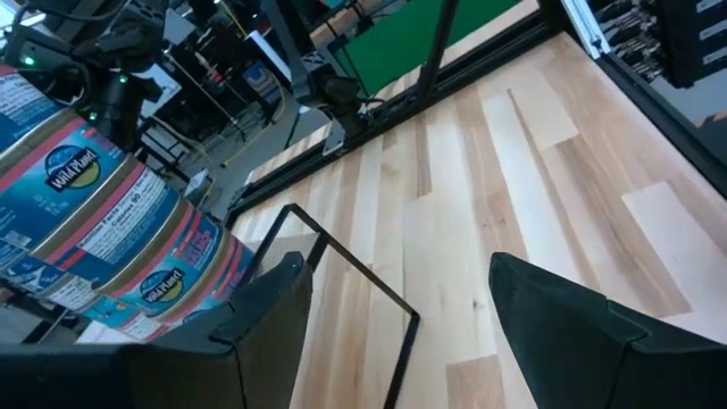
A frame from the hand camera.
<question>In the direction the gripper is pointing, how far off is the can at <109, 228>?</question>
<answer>About 4.0 inches</answer>
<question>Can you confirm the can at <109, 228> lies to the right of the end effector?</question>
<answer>No</answer>
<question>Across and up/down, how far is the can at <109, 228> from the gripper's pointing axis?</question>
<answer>Left by 6.4 inches and down by 1.2 inches</answer>
